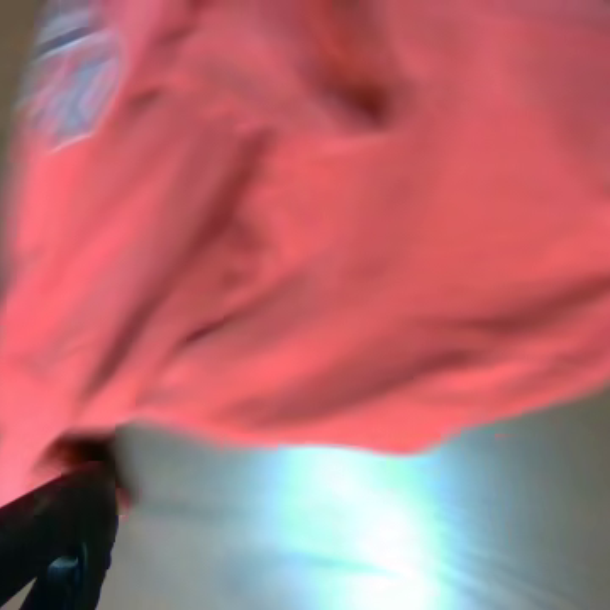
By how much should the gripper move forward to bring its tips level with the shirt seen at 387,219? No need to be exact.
20 centimetres.
